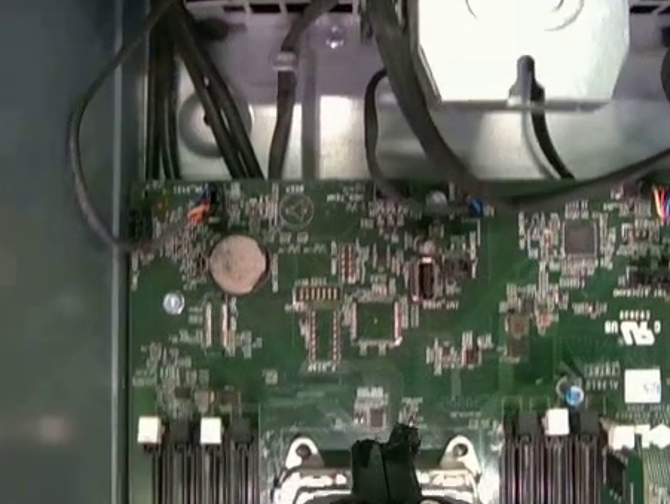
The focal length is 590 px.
[INFO] estimated 3D distance, pixel (459, 153) to the socket at (302, 458): 127 mm.
[INFO] camera range to the socket at (302, 458): 213 mm.
[INFO] range to pixel (24, 23): 148 mm.
[INFO] lens-to-pixel (459, 153) distance: 225 mm.
[INFO] pixel (195, 141) distance from lens: 229 mm.
[INFO] pixel (147, 222)–pixel (97, 20) distance: 69 mm.
[INFO] camera range to pixel (482, 235): 213 mm.
[INFO] camera range to pixel (97, 20): 189 mm.
